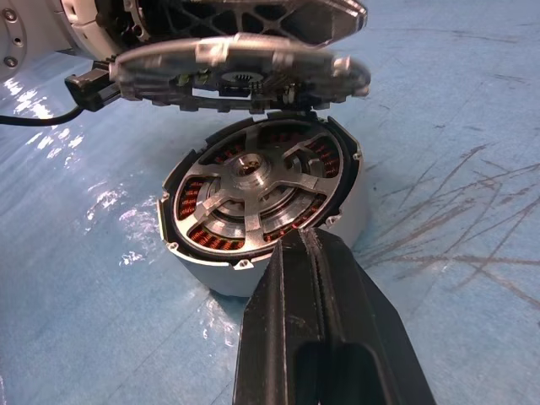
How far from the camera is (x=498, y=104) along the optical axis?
17.0 cm

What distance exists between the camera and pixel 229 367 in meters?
0.13

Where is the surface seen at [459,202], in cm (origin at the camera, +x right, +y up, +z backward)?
(8.2, 0.0, -14.0)

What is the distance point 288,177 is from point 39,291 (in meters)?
0.17

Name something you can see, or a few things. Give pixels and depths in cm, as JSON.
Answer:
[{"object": "spoked rotor", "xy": [245, 179], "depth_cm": 14.1}, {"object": "lid", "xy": [244, 63], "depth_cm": 9.4}, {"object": "motor housing", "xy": [222, 276], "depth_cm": 12.1}]

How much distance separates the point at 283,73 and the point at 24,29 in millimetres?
139

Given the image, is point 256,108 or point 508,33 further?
point 508,33

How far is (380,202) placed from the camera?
6.07 inches

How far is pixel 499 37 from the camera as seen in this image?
20.8 cm

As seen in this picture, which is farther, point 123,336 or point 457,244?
point 123,336

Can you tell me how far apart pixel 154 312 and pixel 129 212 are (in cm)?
8.6

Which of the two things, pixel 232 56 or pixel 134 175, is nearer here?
pixel 232 56

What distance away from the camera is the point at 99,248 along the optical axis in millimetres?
202

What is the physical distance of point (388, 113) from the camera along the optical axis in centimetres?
19.6

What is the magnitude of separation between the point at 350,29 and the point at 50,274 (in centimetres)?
21.0

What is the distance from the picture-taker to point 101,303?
17.1cm

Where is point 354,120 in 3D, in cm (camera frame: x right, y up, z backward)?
(5.4, 5.0, -20.2)

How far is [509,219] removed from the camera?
5.01 inches
